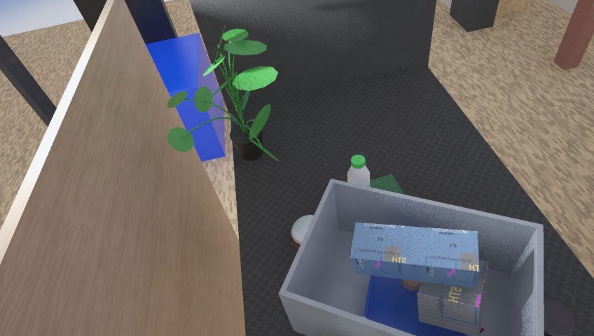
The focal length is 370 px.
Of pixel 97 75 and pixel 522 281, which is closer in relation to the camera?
pixel 522 281

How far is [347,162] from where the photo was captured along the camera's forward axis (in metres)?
1.023

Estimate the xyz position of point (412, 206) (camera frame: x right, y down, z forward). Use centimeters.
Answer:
(22.2, 7.3, 71.4)

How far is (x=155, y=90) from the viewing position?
1097mm

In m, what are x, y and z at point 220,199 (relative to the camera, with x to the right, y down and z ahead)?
(-0.459, 0.192, 2.255)

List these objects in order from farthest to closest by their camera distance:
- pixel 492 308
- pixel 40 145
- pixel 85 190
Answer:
pixel 492 308 > pixel 85 190 > pixel 40 145

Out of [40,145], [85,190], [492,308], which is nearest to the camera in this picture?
[40,145]

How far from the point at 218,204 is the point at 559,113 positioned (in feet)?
7.128

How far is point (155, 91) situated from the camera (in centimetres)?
109.5

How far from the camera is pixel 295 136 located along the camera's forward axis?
1123mm

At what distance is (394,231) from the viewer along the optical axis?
658 mm

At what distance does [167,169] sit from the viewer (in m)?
1.046

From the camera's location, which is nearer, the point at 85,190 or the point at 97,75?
the point at 85,190

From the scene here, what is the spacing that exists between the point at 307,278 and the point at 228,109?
74.2 centimetres

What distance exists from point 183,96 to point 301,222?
446mm

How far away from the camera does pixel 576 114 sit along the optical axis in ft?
7.592

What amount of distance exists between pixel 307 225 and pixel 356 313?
8.62 inches

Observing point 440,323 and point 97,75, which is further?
point 97,75

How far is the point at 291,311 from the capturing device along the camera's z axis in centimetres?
65.6

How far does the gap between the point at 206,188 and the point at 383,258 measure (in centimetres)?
95.2

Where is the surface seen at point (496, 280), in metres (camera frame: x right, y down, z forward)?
(0.399, 0.224, 0.745)

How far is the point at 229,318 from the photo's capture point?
1.353 meters

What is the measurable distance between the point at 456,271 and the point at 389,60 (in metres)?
0.841
